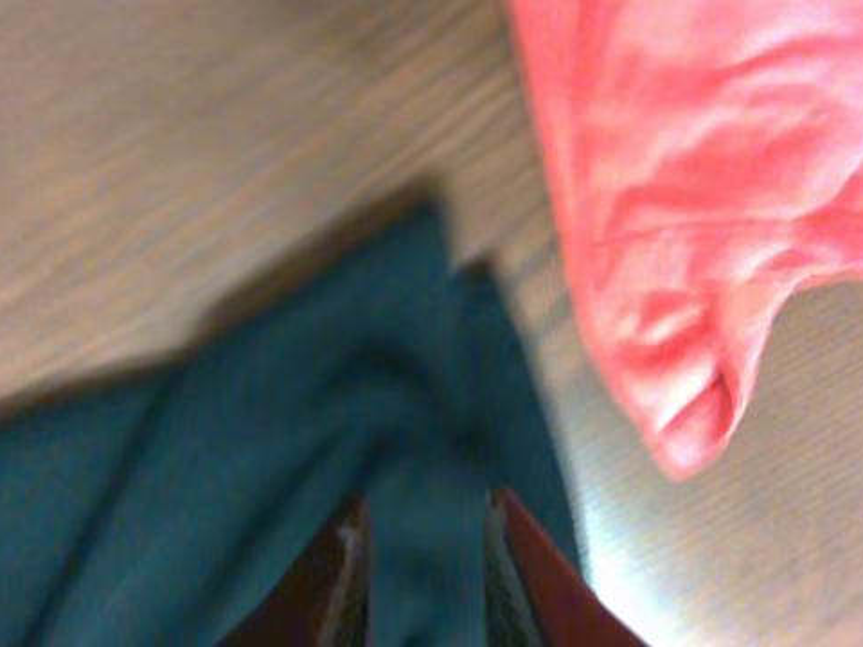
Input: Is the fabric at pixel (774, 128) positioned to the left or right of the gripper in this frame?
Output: Right.
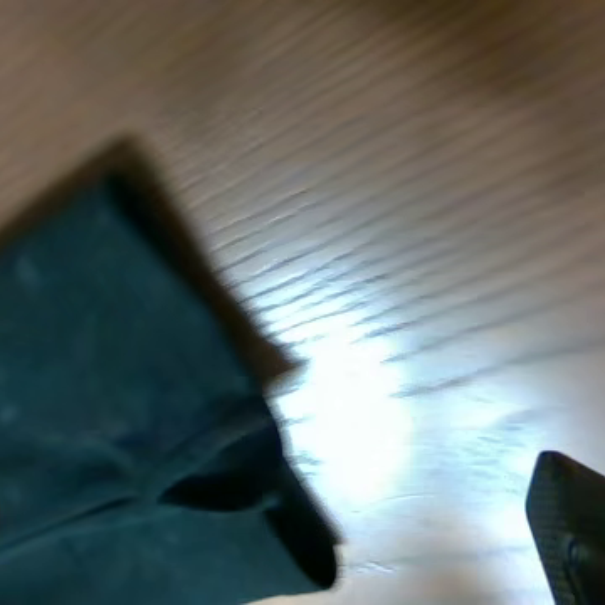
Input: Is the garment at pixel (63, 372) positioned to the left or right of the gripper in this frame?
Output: Left.
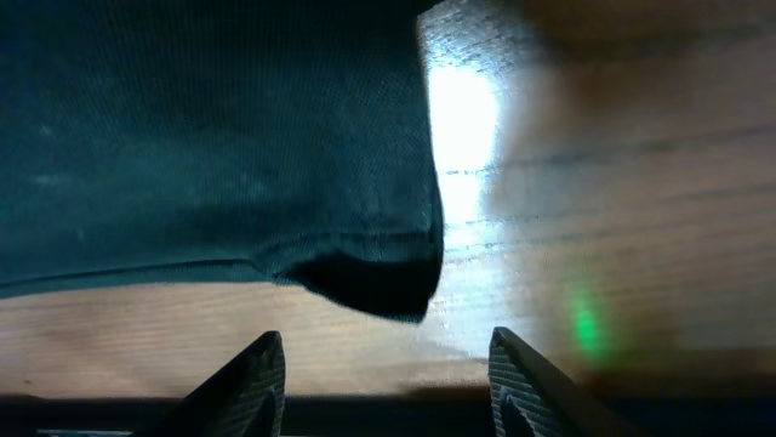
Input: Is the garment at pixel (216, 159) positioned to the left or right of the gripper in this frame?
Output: Left.
